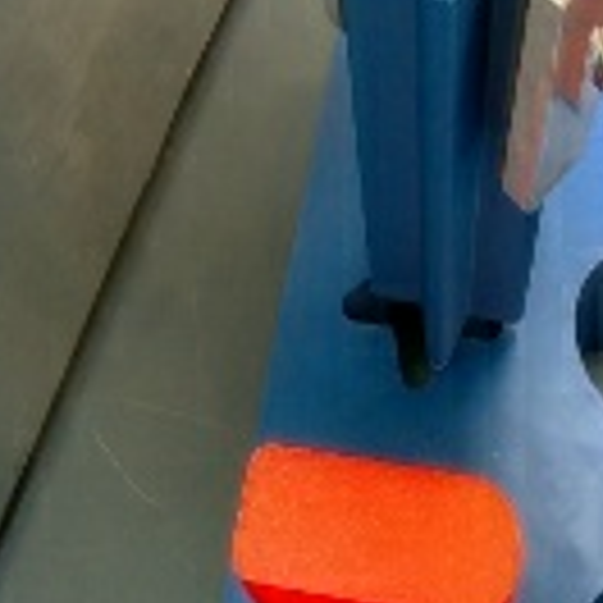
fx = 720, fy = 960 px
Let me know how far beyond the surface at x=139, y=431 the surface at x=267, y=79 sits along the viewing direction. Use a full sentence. The range offset of the surface at x=267, y=79 beyond the surface at x=139, y=431 is 5.7 centimeters.
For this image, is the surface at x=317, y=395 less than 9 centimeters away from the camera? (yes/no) No
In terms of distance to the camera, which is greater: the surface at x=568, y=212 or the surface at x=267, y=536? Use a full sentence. In terms of distance to the camera, between the surface at x=568, y=212 and the surface at x=267, y=536 the larger belongs to the surface at x=568, y=212.
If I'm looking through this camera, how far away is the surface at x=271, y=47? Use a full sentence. The range from the camera to the surface at x=271, y=47 is 32.7 centimeters.
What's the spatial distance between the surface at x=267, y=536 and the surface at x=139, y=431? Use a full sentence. The estimated distance from the surface at x=139, y=431 to the surface at x=267, y=536 is 13.6 centimeters.
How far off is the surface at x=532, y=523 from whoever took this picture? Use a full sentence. The surface at x=532, y=523 is at a depth of 18.1 centimeters.
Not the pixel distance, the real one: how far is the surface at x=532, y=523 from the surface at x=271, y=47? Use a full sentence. The segment joining the surface at x=532, y=523 and the surface at x=271, y=47 has a length of 20.9 centimeters.
